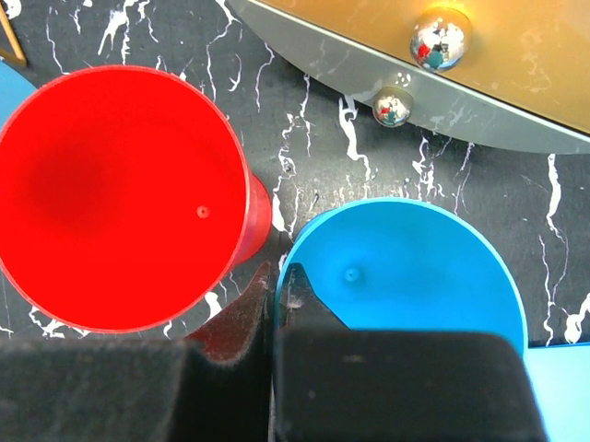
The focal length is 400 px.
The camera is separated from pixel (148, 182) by 19 cm.
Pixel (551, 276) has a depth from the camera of 28 cm.
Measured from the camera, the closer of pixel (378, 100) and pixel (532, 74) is pixel (532, 74).
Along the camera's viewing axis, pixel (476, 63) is 17 cm out.
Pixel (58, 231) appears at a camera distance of 15 cm.
